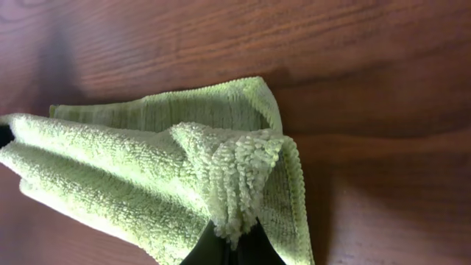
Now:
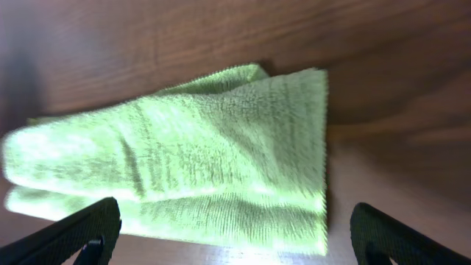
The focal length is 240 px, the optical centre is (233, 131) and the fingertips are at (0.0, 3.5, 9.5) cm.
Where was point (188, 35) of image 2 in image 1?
[212, 29]
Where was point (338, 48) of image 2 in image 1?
[386, 48]
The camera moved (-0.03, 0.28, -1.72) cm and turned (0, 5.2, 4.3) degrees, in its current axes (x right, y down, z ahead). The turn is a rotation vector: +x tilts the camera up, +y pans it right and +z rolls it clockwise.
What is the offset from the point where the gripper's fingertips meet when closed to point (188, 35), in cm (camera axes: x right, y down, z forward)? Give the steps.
Match in image 1: (212, 29)
Lens distortion: small
Corrected for the turn = (212, 29) rotated by (0, -5.2, -4.3) degrees = (182, 30)
Shift in x = 182 - 188 = -6 px, too small to triangulate
Estimated depth ~ 19.0 cm
Right of the camera = (x - centre x) * depth / focal length = (188 - 233) * 19.0 / 240 = -3.6 cm
Down from the camera = (y - centre y) * depth / focal length = (35 - 131) * 19.0 / 240 = -7.6 cm
From the fingertips = (right, down, depth) - fingertips = (-3.6, -7.6, 19.0) - (0.0, 3.5, 9.5) = (-3.6, -11.1, 9.5) cm
Between the fingers? no
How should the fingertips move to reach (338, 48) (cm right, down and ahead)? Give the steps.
Match in image 1: (386, 48)
Lens distortion: small
Corrected for the turn = (386, 48) rotated by (0, -5.2, -4.3) degrees = (351, 42)
Shift in x = 351 - 338 = 13 px
Pixels from centre = 351 - 233 = 118 px
Depth = (focal length * move right - pixels from centre * move ahead) / shift = (240 * (-0.03) - 118 * (-1.72)) / 13 = (-7.2 - (-202.96)) / 13 = 195.76 / 13 = 15.1 cm
Right of the camera = (x - centre x) * depth / focal length = (338 - 233) * 15.1 / 240 = 6.6 cm
Down from the camera = (y - centre y) * depth / focal length = (48 - 131) * 15.1 / 240 = -5.2 cm
From the fingertips = (right, down, depth) - fingertips = (6.6, -5.2, 15.1) - (0.0, 3.5, 9.5) = (6.6, -8.7, 5.6) cm
Between the fingers? no
